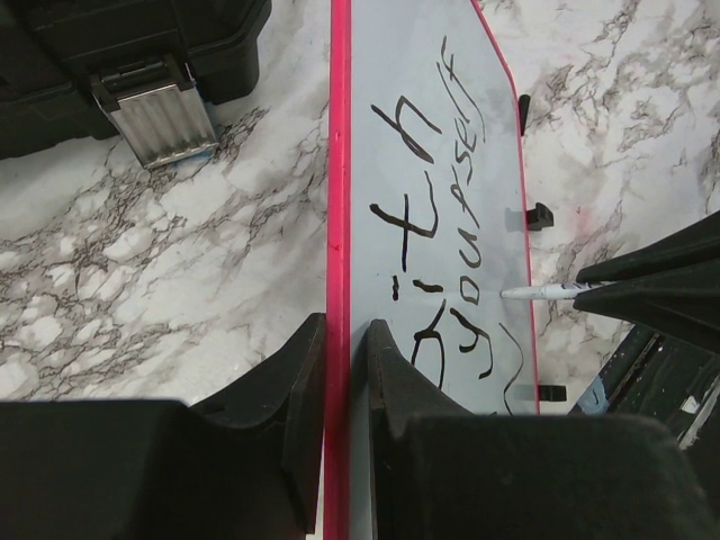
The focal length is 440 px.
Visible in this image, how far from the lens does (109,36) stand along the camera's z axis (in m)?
0.255

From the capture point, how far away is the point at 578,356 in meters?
0.387

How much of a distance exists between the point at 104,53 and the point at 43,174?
0.497 ft

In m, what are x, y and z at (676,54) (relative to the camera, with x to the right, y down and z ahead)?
(0.332, -0.234, 0.461)

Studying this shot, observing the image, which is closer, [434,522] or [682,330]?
[434,522]

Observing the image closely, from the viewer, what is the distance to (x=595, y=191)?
0.419 m

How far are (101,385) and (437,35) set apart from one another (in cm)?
33.6

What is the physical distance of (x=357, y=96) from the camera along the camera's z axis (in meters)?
0.156

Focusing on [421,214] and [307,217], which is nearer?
[421,214]

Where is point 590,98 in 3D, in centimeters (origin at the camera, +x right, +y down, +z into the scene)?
(22.8, -17.7, 43.7)

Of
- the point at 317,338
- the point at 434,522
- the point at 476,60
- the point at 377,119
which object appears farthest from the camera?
the point at 476,60

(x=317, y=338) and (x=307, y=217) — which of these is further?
(x=307, y=217)

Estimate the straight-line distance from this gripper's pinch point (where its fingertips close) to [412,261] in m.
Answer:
0.048

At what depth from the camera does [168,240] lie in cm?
36.0

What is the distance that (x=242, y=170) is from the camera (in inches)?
14.90

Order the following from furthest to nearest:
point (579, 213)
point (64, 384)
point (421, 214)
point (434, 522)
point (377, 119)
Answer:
point (579, 213), point (64, 384), point (421, 214), point (377, 119), point (434, 522)

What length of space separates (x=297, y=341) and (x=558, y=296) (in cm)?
20.2

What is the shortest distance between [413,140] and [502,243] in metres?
0.141

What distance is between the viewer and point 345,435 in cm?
12.1

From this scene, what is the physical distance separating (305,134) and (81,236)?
0.203 metres

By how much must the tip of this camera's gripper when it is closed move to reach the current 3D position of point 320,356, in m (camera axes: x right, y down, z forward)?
(-0.005, 0.002, -0.036)

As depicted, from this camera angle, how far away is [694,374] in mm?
399

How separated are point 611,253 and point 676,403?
145 mm

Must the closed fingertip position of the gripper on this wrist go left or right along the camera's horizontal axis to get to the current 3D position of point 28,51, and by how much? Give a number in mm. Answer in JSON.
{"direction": "left", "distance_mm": 175}

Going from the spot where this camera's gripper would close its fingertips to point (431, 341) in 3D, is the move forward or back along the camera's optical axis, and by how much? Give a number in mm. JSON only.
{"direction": "forward", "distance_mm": 41}

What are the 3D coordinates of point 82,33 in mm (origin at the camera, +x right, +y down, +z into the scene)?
(-159, -137, 247)

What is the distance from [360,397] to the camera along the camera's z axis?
13.2 cm
